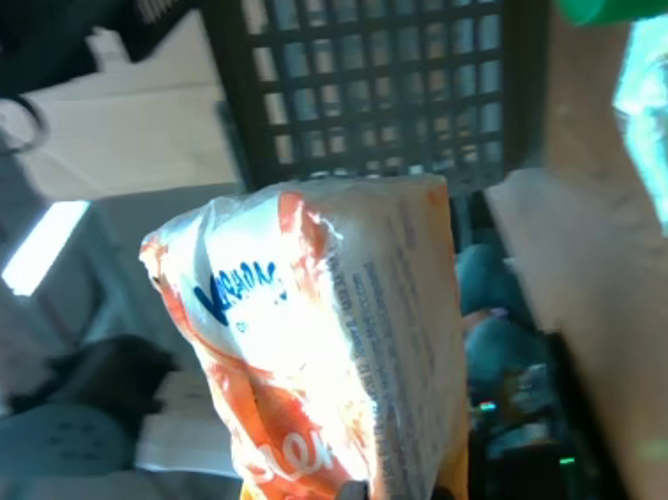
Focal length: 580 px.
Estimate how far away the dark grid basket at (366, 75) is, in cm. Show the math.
Real size ≈ 23.1 cm
Edge pixels: (227, 91), (504, 91)
Apparent size = 504 − 227 = 277 px
Distance from the camera = focal length × real size / apparent size = 580 × 23.1 / 277 = 48.4 cm
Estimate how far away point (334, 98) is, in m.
0.47
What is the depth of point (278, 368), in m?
0.10
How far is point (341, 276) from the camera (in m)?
0.07
